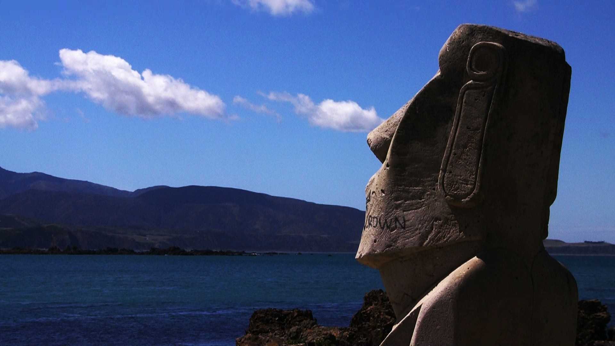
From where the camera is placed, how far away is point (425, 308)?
4.83 meters

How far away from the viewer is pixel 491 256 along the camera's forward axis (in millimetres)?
4832

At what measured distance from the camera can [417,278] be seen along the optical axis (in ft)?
16.8

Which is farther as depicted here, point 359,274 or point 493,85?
point 359,274

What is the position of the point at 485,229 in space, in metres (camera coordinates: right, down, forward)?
(1.17, 0.37, 4.86)

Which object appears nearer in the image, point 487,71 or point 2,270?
point 487,71

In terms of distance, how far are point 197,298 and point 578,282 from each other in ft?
112

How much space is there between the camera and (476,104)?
4848 mm

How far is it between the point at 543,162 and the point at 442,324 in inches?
52.1

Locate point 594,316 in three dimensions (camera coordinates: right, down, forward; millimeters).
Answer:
(6447, 3222, 16609)

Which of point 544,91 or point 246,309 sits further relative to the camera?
point 246,309

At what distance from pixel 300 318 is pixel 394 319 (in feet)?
8.97

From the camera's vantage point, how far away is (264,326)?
1603cm

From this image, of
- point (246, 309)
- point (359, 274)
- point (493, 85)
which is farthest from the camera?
point (359, 274)

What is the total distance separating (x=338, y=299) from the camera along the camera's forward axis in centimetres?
3844

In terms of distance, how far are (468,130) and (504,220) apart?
0.65 metres

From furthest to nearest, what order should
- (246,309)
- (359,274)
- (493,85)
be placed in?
(359,274) → (246,309) → (493,85)

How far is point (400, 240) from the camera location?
5.11m

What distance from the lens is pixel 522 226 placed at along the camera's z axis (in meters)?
4.99

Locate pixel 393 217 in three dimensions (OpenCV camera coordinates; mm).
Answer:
(604, 312, 5168)

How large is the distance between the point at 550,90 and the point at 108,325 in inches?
948

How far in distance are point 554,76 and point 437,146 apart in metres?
0.93

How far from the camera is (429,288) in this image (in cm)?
504
